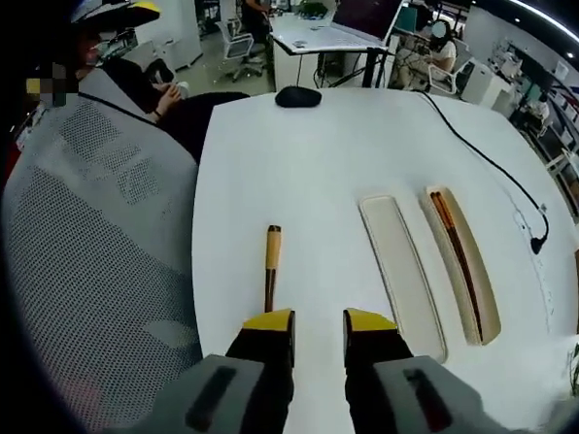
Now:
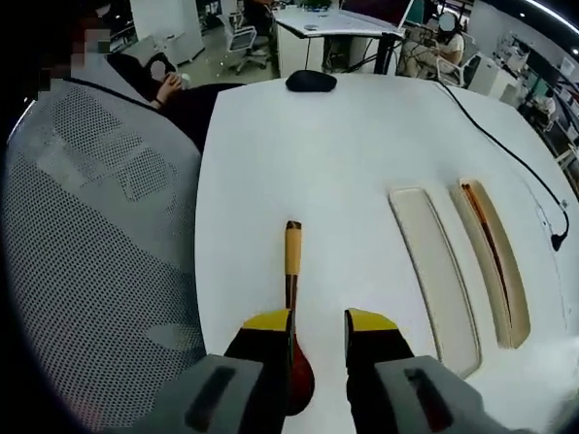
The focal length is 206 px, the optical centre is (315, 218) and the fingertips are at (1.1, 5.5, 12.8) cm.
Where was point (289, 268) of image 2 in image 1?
[269, 268]
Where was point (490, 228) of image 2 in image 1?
[458, 232]
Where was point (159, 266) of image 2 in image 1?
[156, 265]
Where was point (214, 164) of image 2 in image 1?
[209, 176]
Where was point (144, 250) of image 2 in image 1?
[141, 250]
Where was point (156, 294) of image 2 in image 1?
[154, 292]
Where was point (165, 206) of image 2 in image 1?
[162, 210]
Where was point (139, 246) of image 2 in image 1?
[137, 246]
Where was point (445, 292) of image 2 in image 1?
[409, 292]
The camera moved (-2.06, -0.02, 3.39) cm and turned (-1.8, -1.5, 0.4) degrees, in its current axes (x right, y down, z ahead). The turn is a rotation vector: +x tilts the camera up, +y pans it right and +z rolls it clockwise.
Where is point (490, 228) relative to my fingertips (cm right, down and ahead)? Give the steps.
Same point in image 1: (458, 232)
Lens distortion: too large to triangulate
Depth ≈ 19.7 cm
Right of the camera ≈ 22.9 cm
Down from the camera ≈ 1.3 cm
Offset = (right, down, depth) − fingertips = (22.9, 1.3, 19.7) − (1.1, 5.5, 12.8) = (21.8, -4.2, 6.9) cm
Would closing now pinch that exact spot? no
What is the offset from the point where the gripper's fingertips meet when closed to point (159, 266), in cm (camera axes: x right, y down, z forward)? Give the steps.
Same point in image 1: (156, 265)
Lens distortion: too large to triangulate
Depth ≈ 16.6 cm
Right of the camera ≈ -16.3 cm
Down from the camera ≈ 5.0 cm
Offset = (right, down, depth) − fingertips = (-16.3, 5.0, 16.6) − (1.1, 5.5, 12.8) = (-17.4, -0.5, 3.8) cm
Would closing now pinch that exact spot? no
